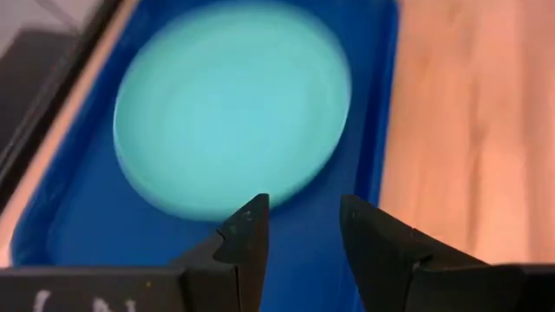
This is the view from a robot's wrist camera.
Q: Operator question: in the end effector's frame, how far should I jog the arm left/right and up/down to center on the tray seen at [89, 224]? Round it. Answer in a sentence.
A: The sideways and vertical offset from the gripper's axis to the tray seen at [89, 224] is 21 centimetres left and 11 centimetres down.
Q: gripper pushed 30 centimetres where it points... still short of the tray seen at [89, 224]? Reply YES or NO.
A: NO.
